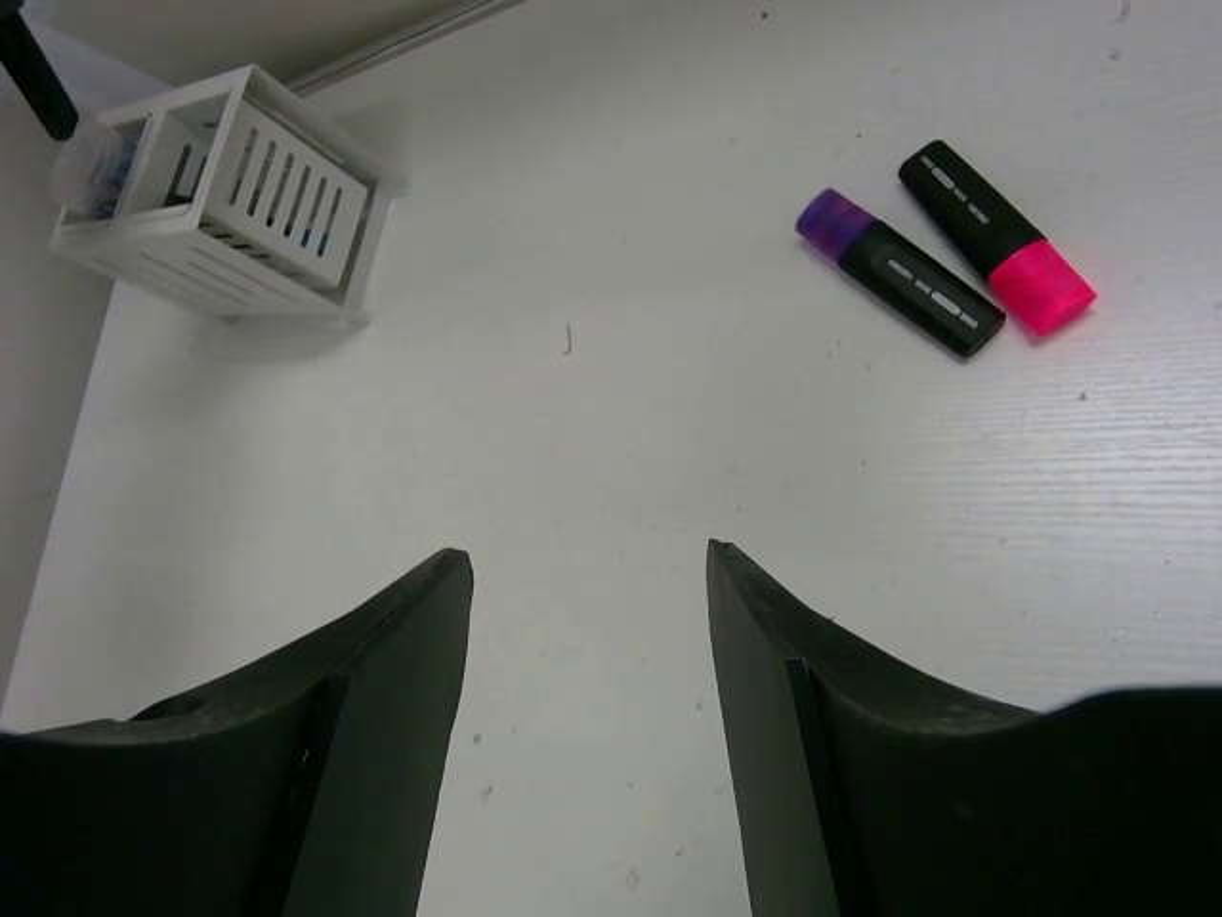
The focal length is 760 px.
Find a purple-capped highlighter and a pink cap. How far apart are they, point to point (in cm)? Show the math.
Purple-capped highlighter: pixel (867, 249), depth ~ 33.7 cm
Pink cap: pixel (1041, 291), depth ~ 29.6 cm
Difference across the image ~ 6.2 cm
Depth difference = 33.7 - 29.6 = 4.1 cm
Distance = sqrt(difference across the image**2 + depth difference**2) = sqrt(6.2**2 + 4.1**2) = 7.4 cm
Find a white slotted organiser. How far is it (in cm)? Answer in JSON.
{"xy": [252, 205], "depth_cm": 44.7}
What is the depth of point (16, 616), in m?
0.69
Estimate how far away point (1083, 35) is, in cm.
32.8
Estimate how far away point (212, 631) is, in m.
0.53
